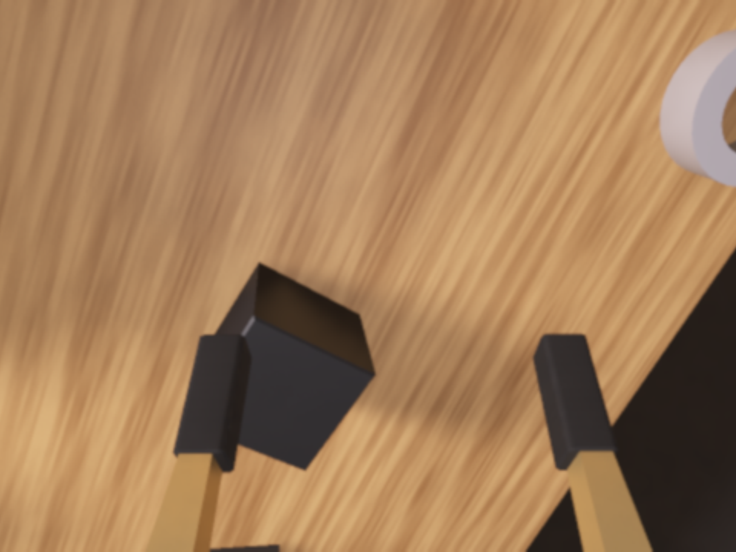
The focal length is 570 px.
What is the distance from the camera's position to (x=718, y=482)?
56.9cm

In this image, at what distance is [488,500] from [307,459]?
12.7 centimetres

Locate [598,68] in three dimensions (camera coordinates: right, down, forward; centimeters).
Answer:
(8.5, -7.6, 20.5)

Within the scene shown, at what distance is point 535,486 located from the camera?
285 mm

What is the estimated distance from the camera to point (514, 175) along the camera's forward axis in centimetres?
21.7

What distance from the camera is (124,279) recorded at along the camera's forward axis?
0.21m

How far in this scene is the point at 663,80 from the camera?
210 mm

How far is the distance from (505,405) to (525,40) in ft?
0.51

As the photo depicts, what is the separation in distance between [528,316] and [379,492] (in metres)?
0.11

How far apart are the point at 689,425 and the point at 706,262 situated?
464 mm

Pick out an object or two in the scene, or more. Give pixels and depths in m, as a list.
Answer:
- block (296,365): 0.184 m

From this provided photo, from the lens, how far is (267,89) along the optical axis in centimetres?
19.3

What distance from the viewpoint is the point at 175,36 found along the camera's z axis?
0.601 feet

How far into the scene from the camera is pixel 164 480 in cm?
25.2

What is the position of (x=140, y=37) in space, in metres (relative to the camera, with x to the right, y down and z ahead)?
(-0.072, -0.075, 0.182)
